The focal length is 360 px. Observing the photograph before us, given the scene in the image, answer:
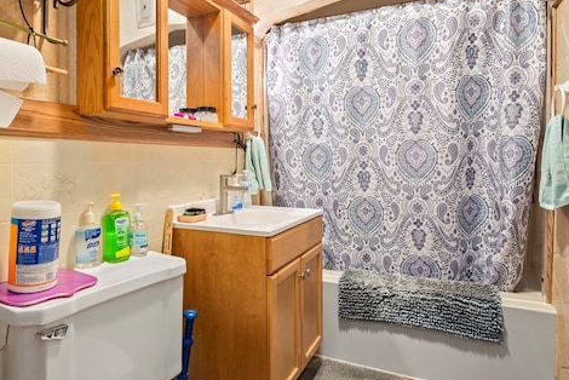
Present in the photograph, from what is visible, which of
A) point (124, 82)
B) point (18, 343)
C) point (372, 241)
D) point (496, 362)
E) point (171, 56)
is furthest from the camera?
point (372, 241)

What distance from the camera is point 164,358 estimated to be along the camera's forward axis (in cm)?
117

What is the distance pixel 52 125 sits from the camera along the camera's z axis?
1.07 metres

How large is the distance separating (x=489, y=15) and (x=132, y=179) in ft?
6.34

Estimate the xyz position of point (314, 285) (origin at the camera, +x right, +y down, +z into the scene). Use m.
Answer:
(0.15, 0.48, 1.89)

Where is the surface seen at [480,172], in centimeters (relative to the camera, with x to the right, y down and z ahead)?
(104, -10, 193)

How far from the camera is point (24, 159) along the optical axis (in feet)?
3.33

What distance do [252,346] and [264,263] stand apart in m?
0.34

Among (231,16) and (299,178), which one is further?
(299,178)

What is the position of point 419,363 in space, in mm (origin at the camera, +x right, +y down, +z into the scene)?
(699, 897, 1942)

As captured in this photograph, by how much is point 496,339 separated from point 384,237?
70 cm

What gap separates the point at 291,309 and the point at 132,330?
74 centimetres

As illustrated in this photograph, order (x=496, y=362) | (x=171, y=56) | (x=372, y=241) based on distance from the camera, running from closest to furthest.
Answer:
(x=171, y=56)
(x=496, y=362)
(x=372, y=241)

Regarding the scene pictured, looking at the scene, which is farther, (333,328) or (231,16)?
(333,328)

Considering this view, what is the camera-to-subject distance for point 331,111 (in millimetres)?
2198

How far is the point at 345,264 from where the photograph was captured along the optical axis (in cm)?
224

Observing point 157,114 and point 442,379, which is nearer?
point 157,114

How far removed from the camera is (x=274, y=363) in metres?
1.45

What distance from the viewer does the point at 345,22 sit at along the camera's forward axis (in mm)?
2134

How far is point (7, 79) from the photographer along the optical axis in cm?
78

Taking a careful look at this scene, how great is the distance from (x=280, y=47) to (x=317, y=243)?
4.20 feet

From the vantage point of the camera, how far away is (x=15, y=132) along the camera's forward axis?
984 millimetres

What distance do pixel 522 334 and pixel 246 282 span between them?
1.36 meters
